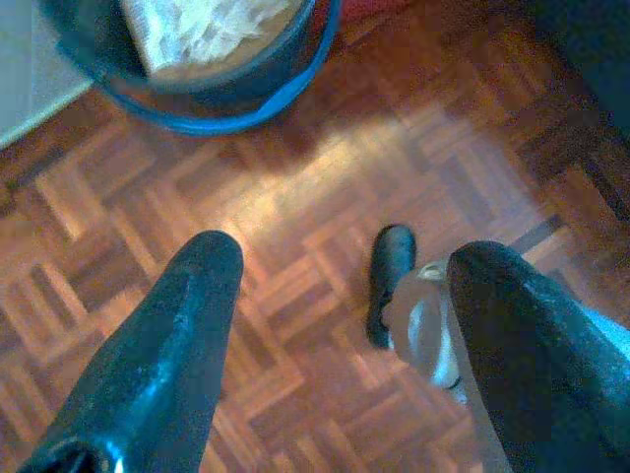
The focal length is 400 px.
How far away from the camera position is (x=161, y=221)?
66.5cm

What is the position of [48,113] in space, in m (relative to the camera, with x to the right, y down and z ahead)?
(-0.445, -0.204, 0.661)

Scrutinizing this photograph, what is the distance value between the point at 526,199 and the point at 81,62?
2.078 feet

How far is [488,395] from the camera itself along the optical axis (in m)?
0.08

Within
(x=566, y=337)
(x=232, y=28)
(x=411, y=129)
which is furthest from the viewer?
(x=411, y=129)

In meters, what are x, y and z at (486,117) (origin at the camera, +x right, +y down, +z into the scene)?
(0.275, -0.191, 0.638)

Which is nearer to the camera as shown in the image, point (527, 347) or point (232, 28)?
point (527, 347)

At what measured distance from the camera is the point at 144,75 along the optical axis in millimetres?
534

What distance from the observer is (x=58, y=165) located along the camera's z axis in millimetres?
672

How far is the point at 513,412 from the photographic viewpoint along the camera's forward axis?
0.240 feet

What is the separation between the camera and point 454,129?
64.0cm

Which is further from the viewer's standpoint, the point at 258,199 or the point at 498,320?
the point at 258,199

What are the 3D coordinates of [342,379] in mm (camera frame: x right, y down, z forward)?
(43, 235, 651)

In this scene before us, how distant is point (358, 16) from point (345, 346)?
1.728ft

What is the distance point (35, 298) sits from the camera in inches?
26.66

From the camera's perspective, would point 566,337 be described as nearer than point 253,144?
Yes

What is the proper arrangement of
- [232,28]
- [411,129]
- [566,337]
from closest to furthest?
[566,337]
[232,28]
[411,129]

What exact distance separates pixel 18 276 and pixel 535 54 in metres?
0.94

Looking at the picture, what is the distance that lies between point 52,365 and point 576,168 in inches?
36.52

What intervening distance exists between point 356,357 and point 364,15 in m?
0.55

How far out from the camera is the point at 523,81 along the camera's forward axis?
63.6 centimetres

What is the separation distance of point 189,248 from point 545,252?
0.68 m

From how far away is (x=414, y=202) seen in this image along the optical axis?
642 mm
